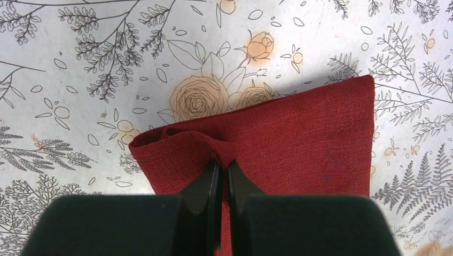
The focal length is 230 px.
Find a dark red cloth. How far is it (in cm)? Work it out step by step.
Location: (296, 138)
Opposite edges: (142, 133), (372, 136)
Size in the image = √((372 − 142)² + (136 − 133)²) = 230 px
Actual size ≈ 16.6 cm
Depth = focal length × actual size ÷ size in the image = 230 × 16.6 ÷ 230 = 16.6 cm
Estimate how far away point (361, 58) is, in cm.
17.4
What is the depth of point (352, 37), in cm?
16.6
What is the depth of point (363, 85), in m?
0.16
